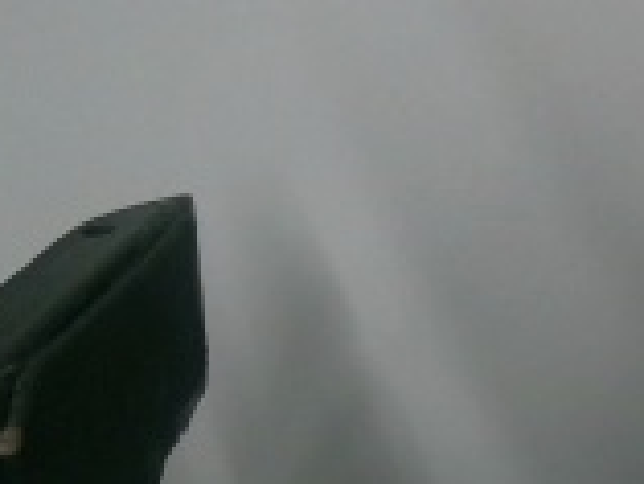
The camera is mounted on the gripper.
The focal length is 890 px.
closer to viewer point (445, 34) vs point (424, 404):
Point (424, 404).
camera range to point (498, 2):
5.8 inches.
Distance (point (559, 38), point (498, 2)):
0.5 inches.
